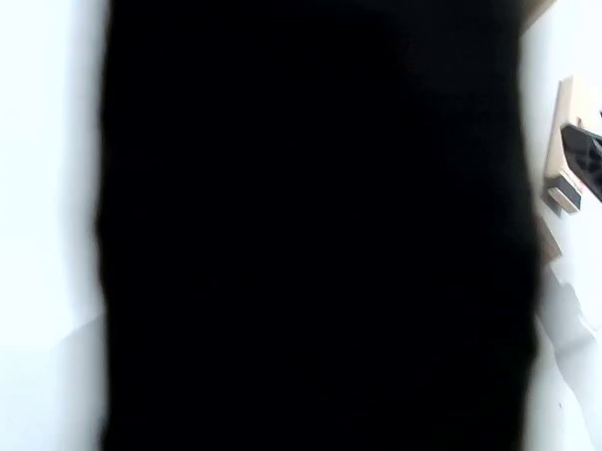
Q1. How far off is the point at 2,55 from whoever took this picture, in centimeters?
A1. 18.3 cm from the camera.

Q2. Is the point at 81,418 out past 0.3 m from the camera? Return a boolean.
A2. False

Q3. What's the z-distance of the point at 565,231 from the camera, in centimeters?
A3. Estimated at 33.3 cm.

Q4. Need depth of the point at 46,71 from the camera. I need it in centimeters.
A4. It's about 18.9 cm away.

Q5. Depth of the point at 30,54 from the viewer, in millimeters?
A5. Depth: 189 mm.

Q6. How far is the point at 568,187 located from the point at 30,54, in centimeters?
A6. Roughly 49.9 cm in a straight line.

